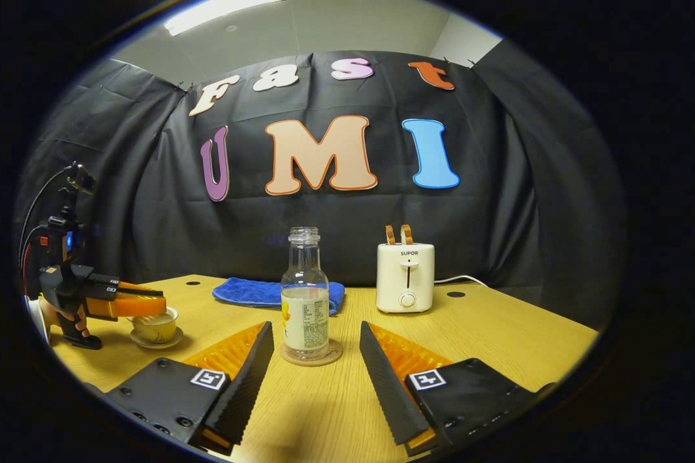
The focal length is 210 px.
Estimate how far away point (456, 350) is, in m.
0.205
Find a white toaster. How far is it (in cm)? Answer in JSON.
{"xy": [404, 276], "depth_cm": 37.8}
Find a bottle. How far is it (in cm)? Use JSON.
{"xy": [304, 301], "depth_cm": 22.3}
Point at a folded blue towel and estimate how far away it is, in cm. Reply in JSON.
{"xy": [250, 290], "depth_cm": 48.8}
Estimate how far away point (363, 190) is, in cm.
60.8
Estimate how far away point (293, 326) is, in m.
0.226
